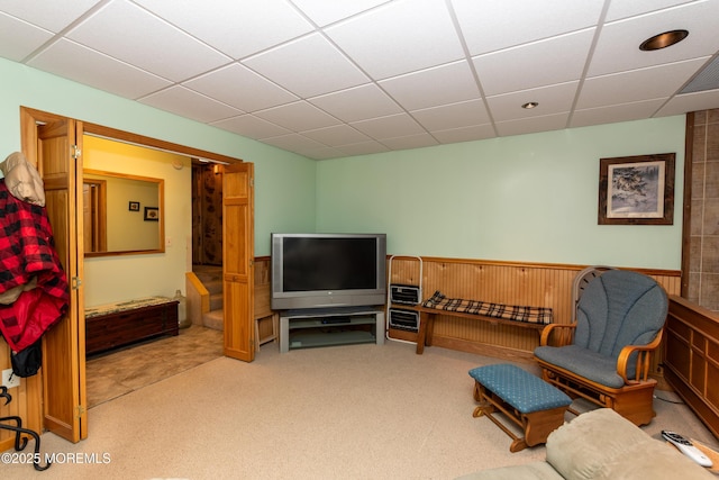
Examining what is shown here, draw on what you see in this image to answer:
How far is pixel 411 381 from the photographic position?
320cm

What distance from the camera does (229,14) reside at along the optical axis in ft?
5.43

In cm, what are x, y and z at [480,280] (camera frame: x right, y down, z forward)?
(144, 48, 397)

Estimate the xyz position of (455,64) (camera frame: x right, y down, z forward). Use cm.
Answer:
(61, -112, 213)

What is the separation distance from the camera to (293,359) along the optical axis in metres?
3.74

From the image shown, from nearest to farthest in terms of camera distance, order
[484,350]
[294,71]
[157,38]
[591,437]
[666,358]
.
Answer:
1. [591,437]
2. [157,38]
3. [294,71]
4. [666,358]
5. [484,350]

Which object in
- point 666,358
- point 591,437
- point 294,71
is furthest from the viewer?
point 666,358

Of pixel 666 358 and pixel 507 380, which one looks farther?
pixel 666 358

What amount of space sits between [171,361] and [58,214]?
2059 mm

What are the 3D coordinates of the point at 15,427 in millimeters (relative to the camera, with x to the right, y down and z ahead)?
(-2083, 1135, 2021)

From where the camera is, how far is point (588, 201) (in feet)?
11.3

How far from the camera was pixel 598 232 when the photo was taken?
3.40 meters

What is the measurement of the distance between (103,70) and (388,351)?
367 centimetres

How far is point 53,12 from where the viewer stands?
5.43ft

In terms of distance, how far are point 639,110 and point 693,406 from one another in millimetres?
2435

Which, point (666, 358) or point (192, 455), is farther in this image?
point (666, 358)

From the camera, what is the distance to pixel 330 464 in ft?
6.75

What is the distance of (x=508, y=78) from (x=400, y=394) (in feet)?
8.69

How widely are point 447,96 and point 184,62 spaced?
1.88 meters

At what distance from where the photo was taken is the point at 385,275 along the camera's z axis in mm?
4367

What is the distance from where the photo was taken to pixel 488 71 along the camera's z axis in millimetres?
2219

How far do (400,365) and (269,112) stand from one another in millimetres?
2852

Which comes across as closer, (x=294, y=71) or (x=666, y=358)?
(x=294, y=71)
